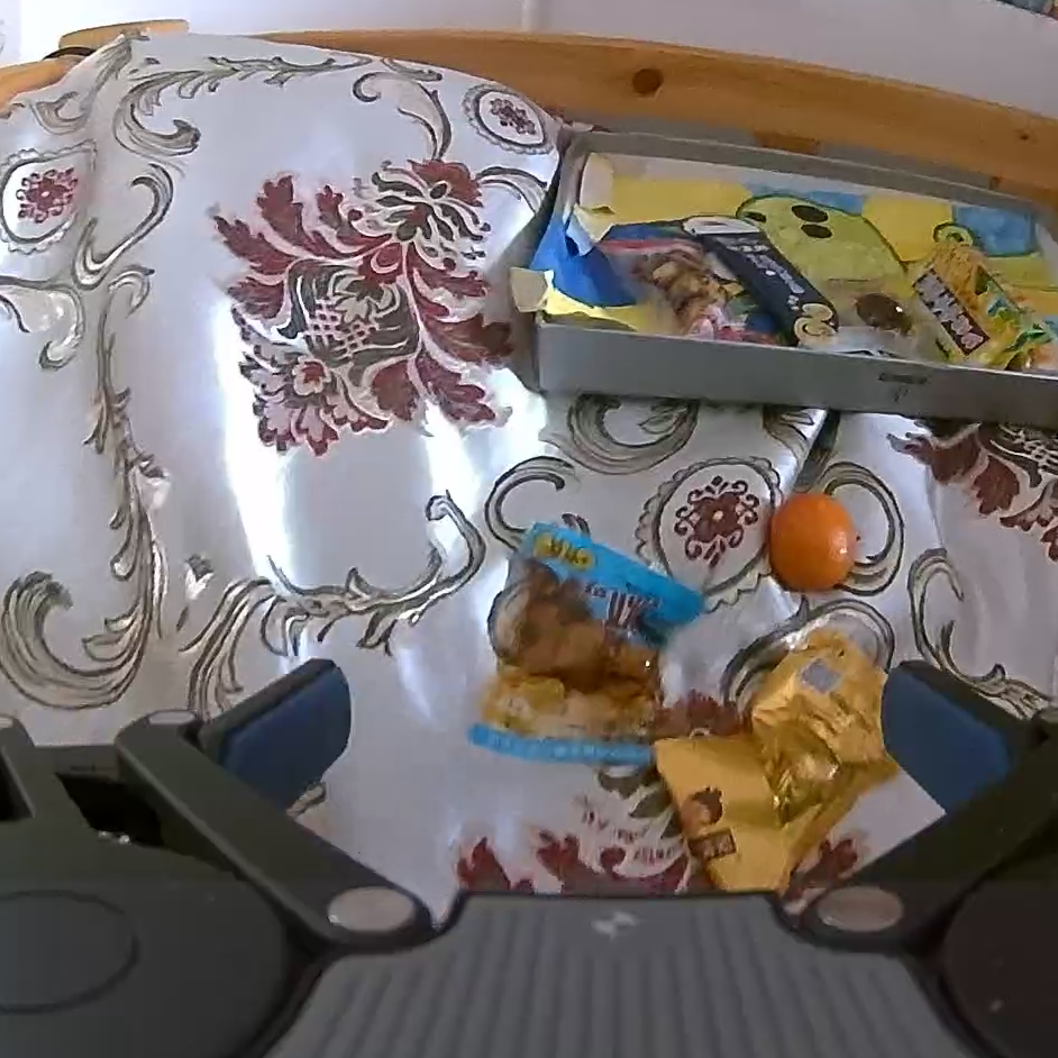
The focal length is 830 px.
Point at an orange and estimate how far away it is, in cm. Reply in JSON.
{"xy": [812, 539], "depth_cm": 29.9}
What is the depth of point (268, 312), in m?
0.33
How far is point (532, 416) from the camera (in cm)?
38.0
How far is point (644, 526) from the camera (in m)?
0.33
